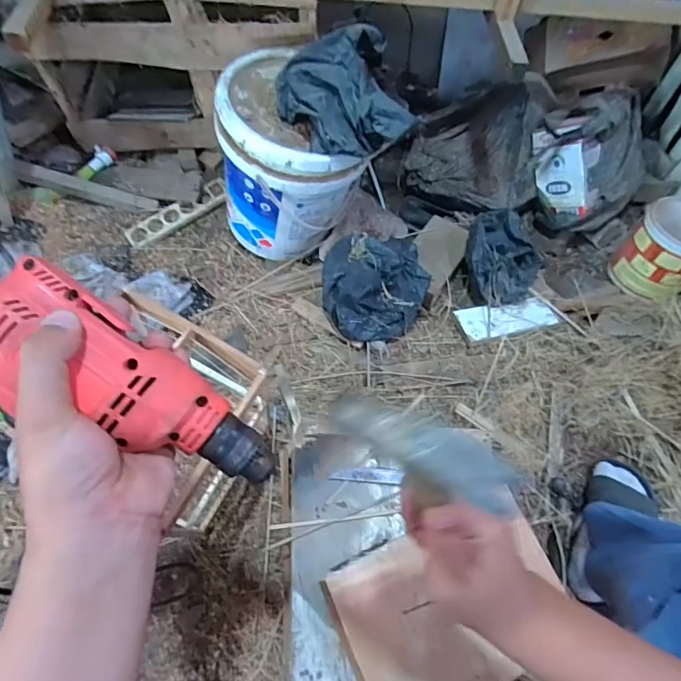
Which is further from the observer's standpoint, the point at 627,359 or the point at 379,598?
the point at 627,359

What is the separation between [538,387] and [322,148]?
637 mm

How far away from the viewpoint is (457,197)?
118.5 centimetres

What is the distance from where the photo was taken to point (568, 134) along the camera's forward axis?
3.471 ft

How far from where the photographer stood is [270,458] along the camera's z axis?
29.8 centimetres

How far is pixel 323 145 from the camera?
787 millimetres

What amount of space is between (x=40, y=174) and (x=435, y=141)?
0.96 metres

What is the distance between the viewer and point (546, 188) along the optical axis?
116.2cm

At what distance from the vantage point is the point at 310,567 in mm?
569

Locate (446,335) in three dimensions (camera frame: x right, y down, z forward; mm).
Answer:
(238, -10, 1024)

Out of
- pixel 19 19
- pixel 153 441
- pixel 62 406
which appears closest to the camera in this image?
pixel 62 406

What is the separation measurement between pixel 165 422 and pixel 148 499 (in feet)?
0.14

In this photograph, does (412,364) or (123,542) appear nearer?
(123,542)

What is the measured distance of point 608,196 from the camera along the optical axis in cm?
112.3

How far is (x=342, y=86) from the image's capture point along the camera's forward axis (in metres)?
0.78

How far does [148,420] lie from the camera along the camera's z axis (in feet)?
0.85

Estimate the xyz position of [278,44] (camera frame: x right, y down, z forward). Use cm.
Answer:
(-12.3, -58.6, 90.4)

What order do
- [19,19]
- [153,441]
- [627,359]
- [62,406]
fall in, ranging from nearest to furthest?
[62,406]
[153,441]
[19,19]
[627,359]

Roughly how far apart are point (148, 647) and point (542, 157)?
127.4 centimetres

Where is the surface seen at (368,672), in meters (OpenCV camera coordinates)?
(0.030, 0.363, 0.499)

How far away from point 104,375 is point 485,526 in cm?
23.7

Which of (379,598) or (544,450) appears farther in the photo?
(544,450)

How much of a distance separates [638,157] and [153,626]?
4.793 ft
